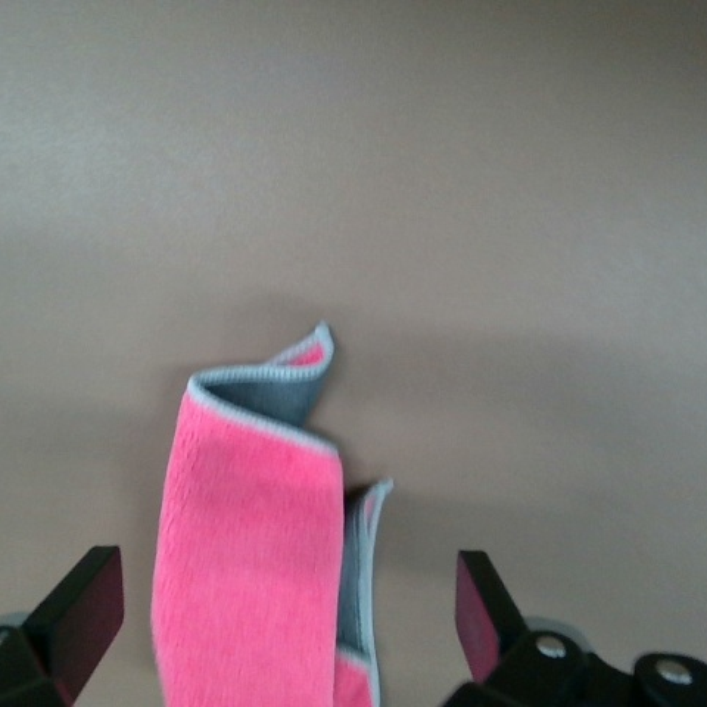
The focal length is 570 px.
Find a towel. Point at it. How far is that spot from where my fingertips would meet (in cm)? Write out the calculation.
Where the fingertips would meet: at (294, 563), depth ≈ 16.4 cm
Towel: at (264, 560), depth ≈ 25.2 cm
Forward = object depth − fingertip depth = 25.2 − 16.4 = 8.8 cm
Right of the fingertips ≈ -1.9 cm
Down from the fingertips ≈ 3.1 cm
Distance = √(forward² + right² + down²) = √(8.8² + (-1.9)² + 3.1²) = 9.5 cm
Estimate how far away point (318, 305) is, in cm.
25.8
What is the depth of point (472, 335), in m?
0.260
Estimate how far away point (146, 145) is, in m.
0.246
